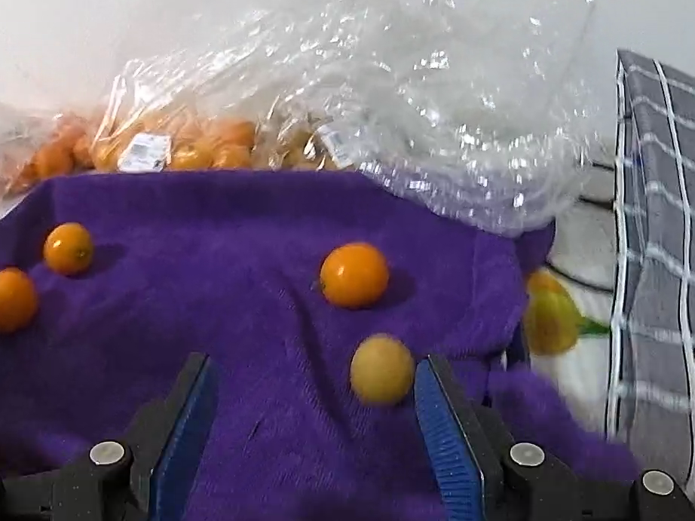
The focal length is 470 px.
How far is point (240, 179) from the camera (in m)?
0.297
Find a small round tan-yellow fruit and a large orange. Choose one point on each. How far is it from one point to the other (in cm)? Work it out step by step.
Small round tan-yellow fruit: at (381, 366), depth ≈ 17.6 cm
Large orange: at (7, 302), depth ≈ 22.5 cm
Gap across the image ≈ 20.4 cm
Depth gap = 22.5 - 17.6 = 4.9 cm
Straight-line distance = √(gap across the image² + depth gap²) = √(20.4² + 4.9²) = 21.0 cm
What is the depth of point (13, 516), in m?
0.056
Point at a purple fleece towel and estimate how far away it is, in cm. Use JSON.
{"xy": [209, 261], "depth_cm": 27.7}
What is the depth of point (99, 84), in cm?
47.1
